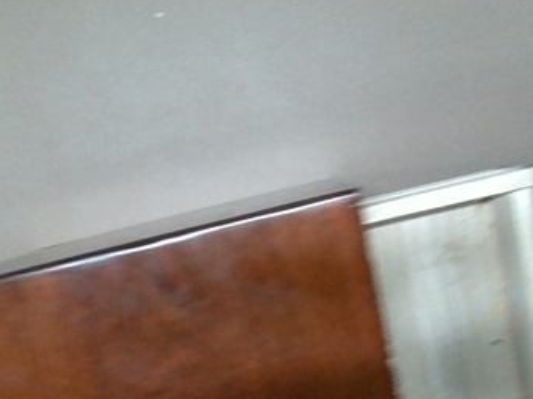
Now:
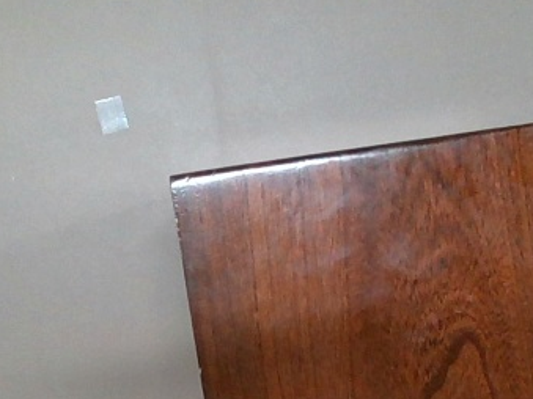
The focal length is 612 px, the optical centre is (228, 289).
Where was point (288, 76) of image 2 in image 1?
[119, 122]
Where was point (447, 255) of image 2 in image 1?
[183, 363]
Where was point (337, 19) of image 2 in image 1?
[163, 55]
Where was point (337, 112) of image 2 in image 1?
[176, 155]
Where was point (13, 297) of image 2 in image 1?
out of view
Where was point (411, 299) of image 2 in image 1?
out of view
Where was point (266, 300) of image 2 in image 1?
out of view
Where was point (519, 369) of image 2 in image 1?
out of view
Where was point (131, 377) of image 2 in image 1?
out of view
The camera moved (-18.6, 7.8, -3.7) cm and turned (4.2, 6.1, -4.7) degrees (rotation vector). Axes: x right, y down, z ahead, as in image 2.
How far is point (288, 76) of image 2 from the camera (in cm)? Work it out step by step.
In image 1: (119, 122)
Lens distortion: small
Corrected for the turn = (119, 122) rotated by (-4.2, -6.1, 4.7) degrees = (65, 155)
Disparity in x = 65 - 288 = -223 px
Pixels from centre = 65 - 228 = -163 px
Depth = (focal length * move right - pixels from centre * move ahead) / disparity = (612 * (-18.6) - (-163) * (-3.7)) / (-223) = (-11383.2 - 603.1) / (-223) = -11986.3 / (-223) = 53.8 cm
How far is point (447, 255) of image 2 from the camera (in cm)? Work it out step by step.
In image 1: (183, 363)
Lens distortion: small
Corrected for the turn = (183, 363) rotated by (-4.2, -6.1, 4.7) degrees = (108, 404)
Disparity in x = 108 - 447 = -339 px
Pixels from centre = 108 - 228 = -120 px
Depth = (focal length * move right - pixels from centre * move ahead) / disparity = (612 * (-18.6) - (-120) * (-3.7)) / (-339) = (-11383.2 - 444) / (-339) = -11827.2 / (-339) = 34.9 cm
